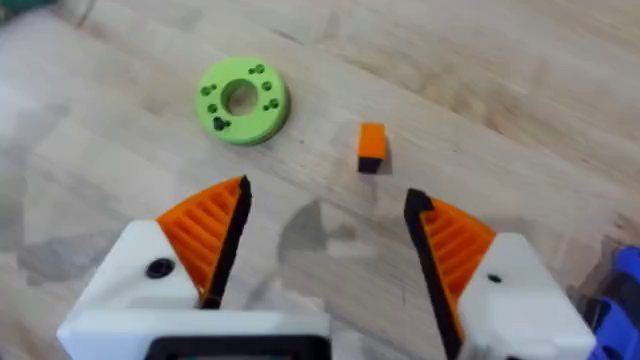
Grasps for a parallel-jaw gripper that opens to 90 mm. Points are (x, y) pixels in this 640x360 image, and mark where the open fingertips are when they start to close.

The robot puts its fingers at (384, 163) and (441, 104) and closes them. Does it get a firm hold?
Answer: No

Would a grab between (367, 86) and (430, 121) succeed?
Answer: No

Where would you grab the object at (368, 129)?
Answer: [[345, 141], [395, 145]]

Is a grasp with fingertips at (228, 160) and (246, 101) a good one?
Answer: Yes

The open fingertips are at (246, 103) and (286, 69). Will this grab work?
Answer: Yes

